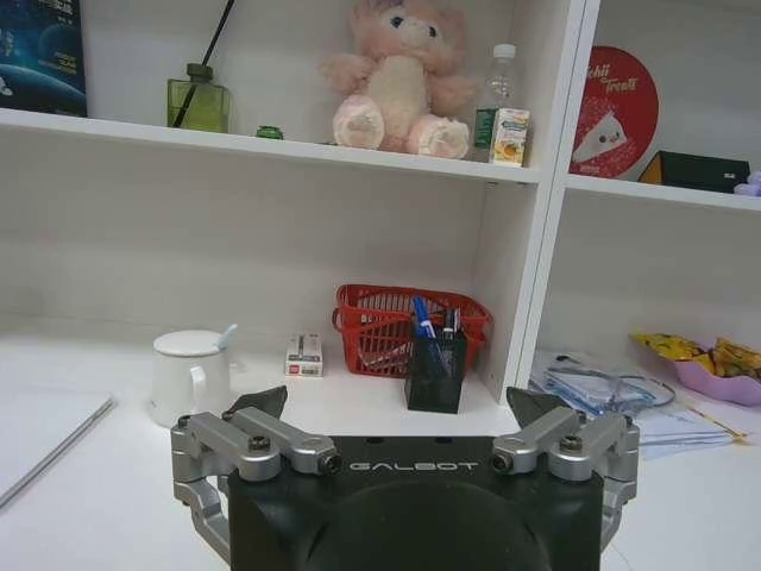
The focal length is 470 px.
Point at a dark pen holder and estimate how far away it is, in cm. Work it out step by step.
Position in the image: (436, 362)
Edges: (429, 411), (441, 333)
Apparent size = √((441 - 429)² + (411 - 333)²) = 79 px
True size ≈ 11.4 cm
Distance from the camera = focal length × true size / apparent size = 470 × 11.4 / 79 = 67.8 cm
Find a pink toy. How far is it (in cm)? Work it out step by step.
Position in the image: (400, 88)
Edges: (322, 65), (475, 83)
Apparent size = √((475 - 322)² + (83 - 65)²) = 154 px
True size ≈ 23.7 cm
Distance from the camera = focal length × true size / apparent size = 470 × 23.7 / 154 = 72.3 cm
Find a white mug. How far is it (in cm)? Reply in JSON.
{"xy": [192, 365], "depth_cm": 52.7}
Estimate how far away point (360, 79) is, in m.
0.711
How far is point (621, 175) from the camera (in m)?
0.797
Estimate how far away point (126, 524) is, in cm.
39.3
